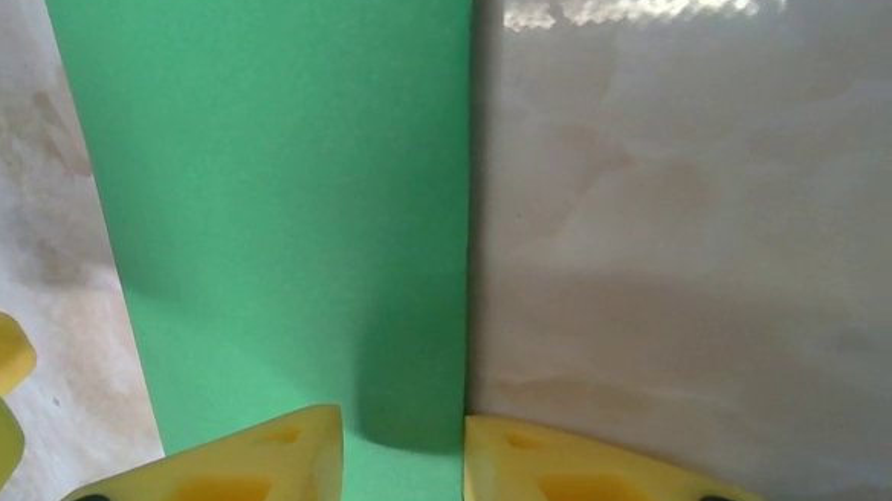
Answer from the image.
> How big is the gap between the gripper tips and the paper located at (283, 138) (cm)? Return JSON.
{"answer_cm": 4.9}
